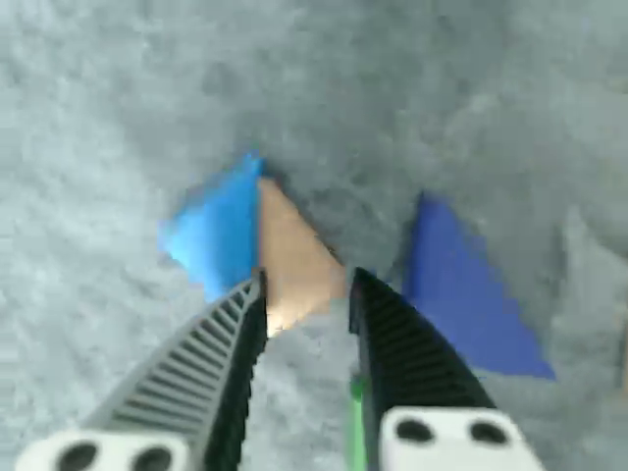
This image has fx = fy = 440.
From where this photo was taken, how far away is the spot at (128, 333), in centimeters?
around 13.1 centimeters
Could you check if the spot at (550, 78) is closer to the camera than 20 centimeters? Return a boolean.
true
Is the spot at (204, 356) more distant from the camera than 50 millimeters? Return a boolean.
true
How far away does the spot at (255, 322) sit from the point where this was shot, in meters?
around 0.110 meters
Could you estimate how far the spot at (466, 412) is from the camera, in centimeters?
around 7.6 centimeters
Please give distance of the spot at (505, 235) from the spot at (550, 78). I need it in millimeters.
around 40 millimeters
